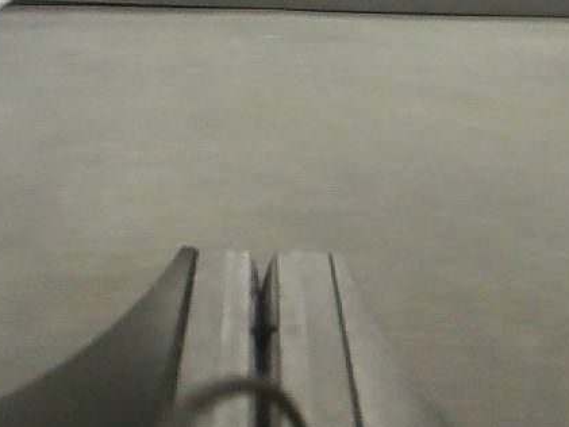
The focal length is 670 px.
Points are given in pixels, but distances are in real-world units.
Question: Distance of point x=241, y=6 relative to point x=281, y=302? A rough figure will do.
Answer: 98 centimeters

Question: Distance of point x=322, y=147 relative to point x=300, y=380? A rough figure will do.
Answer: 48 centimeters

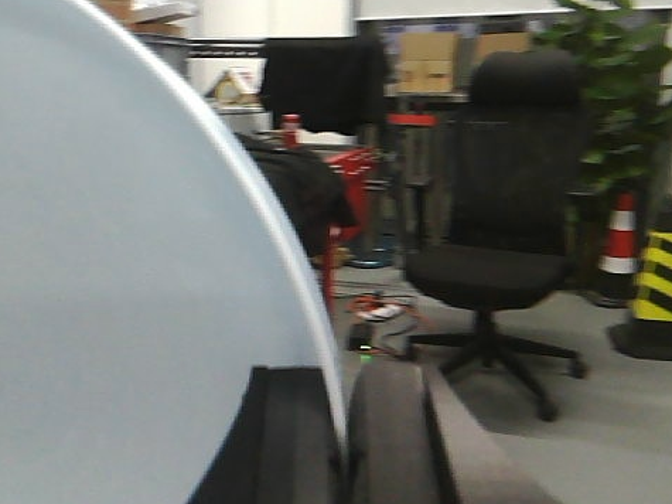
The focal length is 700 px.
Question: Distance of the plate seen at x=55, y=258 relative to point x=452, y=176? A rough figure will do.
Answer: 259 centimeters

Question: Distance of point x=484, y=214 relative to point x=566, y=140? A rough figure will do.
Answer: 40 centimeters

